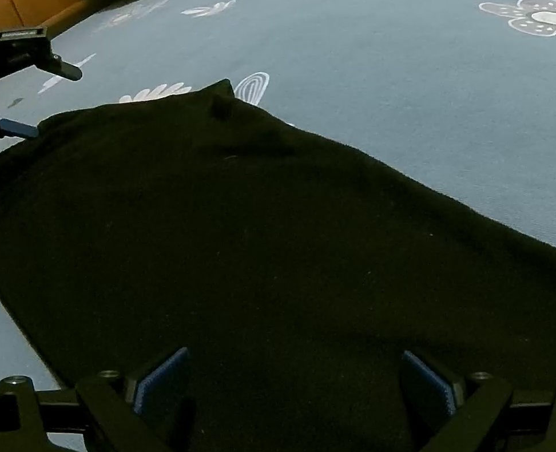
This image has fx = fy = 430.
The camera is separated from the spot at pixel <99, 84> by 53 cm.
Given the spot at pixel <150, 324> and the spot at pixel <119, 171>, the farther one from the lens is the spot at pixel <119, 171>.
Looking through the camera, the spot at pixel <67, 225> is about 28 cm away.
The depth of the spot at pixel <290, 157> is 26 cm.
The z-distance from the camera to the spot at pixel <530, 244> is 17 cm.
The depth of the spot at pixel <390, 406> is 14 cm.
